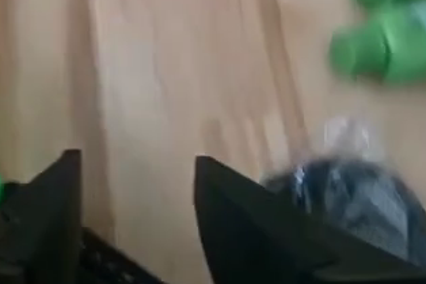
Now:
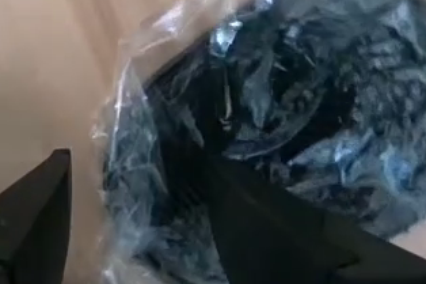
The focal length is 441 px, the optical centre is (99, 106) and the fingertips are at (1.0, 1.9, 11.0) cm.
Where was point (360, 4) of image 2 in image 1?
[354, 180]
